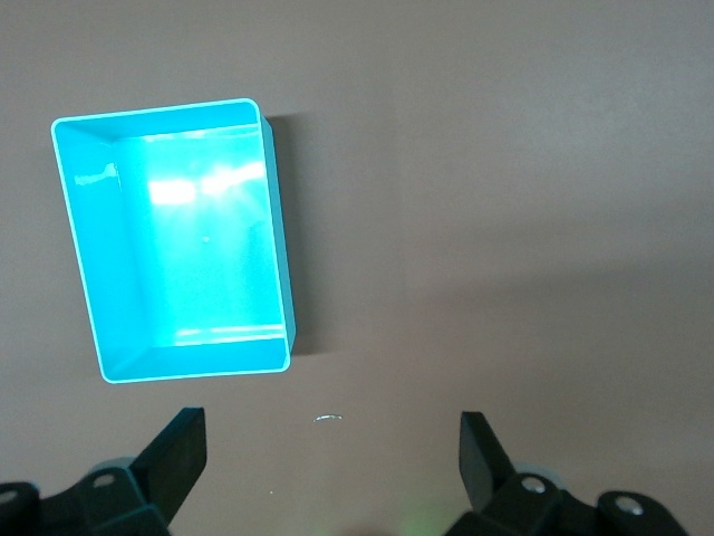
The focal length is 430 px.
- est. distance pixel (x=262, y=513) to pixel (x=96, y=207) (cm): 51.8
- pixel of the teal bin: (x=279, y=268)
